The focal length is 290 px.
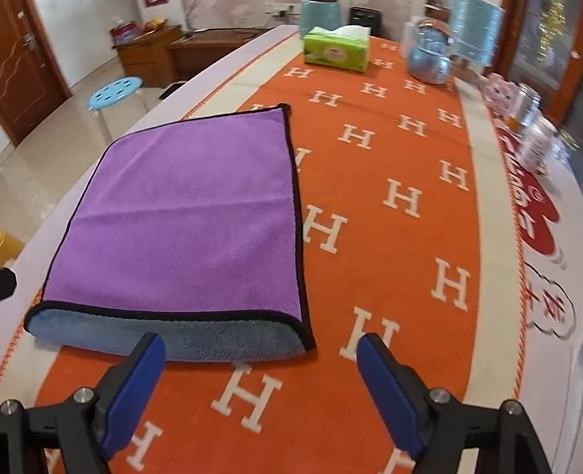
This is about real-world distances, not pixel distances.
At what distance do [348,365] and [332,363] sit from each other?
0.014 meters

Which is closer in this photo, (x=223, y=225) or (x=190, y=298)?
(x=190, y=298)

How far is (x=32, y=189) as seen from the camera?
4.743 feet

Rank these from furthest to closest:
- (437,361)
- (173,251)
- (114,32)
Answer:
1. (114,32)
2. (173,251)
3. (437,361)

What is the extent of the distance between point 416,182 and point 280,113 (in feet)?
0.712

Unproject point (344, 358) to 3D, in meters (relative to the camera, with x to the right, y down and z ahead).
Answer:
(0.046, 0.100, 0.223)

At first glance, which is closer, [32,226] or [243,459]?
[243,459]

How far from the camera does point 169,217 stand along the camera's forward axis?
0.974 ft

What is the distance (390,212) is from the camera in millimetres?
314

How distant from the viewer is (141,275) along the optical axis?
25.5cm

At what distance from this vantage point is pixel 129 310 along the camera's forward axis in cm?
22.2

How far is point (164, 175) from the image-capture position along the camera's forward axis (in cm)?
33.5

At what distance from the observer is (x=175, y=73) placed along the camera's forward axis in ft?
6.787

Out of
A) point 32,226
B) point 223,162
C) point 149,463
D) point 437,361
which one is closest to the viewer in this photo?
point 149,463

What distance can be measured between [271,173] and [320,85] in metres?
0.266

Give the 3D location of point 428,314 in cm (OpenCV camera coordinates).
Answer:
(13.2, 7.1, 24.5)

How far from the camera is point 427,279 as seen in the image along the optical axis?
0.267m

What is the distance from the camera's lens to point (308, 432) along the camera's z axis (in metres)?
0.188

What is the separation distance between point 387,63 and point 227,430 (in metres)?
0.755

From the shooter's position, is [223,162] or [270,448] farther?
[223,162]

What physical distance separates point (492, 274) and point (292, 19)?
7.416 ft

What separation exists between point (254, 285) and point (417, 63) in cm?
59.9

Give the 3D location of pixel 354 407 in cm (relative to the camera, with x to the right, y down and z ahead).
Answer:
(5.4, 13.5, 20.0)
